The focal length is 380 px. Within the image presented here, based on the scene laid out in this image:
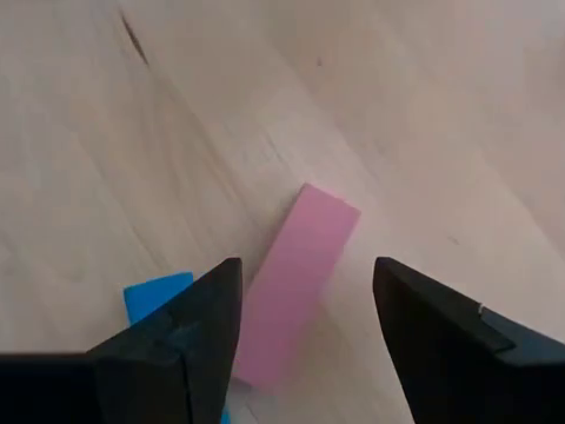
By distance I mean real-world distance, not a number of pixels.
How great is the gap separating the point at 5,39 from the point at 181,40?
0.077 m

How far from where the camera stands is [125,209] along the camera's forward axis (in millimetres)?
156

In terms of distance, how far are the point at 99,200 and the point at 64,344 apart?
59 mm

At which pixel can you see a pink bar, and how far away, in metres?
[296,280], 0.145 metres

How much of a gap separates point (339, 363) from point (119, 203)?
110 mm

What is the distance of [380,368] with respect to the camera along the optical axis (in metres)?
0.152

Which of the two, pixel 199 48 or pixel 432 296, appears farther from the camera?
pixel 199 48

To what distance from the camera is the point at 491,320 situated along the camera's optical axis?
0.067 meters

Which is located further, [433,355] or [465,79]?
[465,79]

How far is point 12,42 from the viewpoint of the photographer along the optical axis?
6.46 inches

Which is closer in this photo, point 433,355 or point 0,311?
point 433,355

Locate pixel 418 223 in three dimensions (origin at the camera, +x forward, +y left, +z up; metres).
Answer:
(0.160, -0.056, -0.005)

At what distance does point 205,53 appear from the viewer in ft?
0.545

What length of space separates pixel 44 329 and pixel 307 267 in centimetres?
10.7

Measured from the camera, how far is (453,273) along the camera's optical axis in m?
0.157

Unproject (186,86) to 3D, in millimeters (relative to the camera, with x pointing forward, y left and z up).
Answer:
(164, 41, 54)

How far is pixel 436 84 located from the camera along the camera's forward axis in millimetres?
168

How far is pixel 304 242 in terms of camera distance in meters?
0.148
